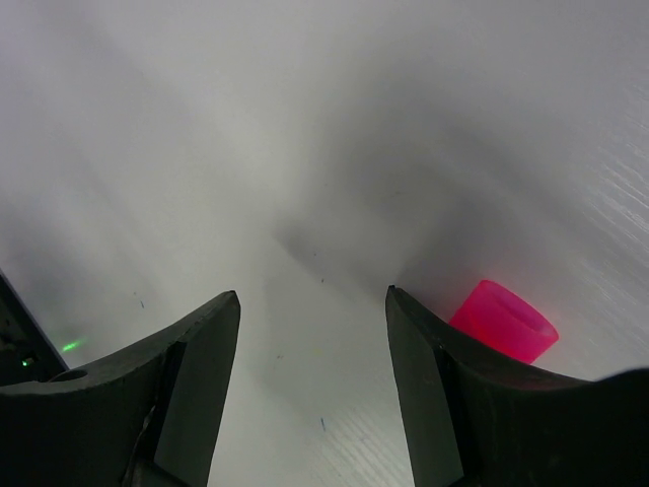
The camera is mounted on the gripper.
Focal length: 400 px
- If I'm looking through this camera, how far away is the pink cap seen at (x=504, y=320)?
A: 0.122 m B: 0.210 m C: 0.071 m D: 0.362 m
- A
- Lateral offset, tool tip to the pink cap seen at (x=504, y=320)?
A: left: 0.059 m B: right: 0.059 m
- B
